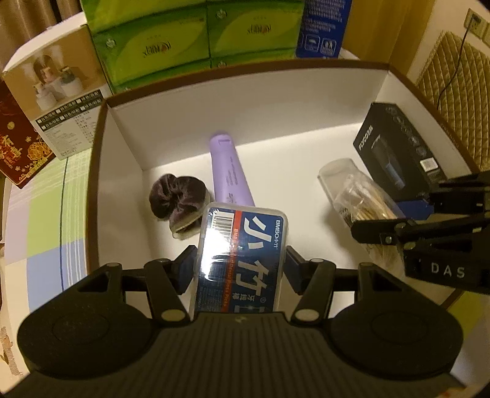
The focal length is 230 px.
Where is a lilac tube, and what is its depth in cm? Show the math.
Location: (230, 168)
Edges: (213, 177), (242, 167)
Span in the image = √((242 - 213)² + (177 - 167)²) = 31 px
Real span ≈ 3.3 cm
Distance from the camera = focal length · real span / span in the image = 230 · 3.3 / 31 = 24.5 cm
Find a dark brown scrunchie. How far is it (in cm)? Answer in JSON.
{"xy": [176, 201], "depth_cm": 20.9}
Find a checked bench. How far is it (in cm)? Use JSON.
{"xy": [46, 220], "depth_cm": 22.7}
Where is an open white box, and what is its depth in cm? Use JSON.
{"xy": [245, 89], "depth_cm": 20.7}
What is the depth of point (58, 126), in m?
0.227
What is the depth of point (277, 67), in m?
0.194
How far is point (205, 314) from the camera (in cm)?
6.1
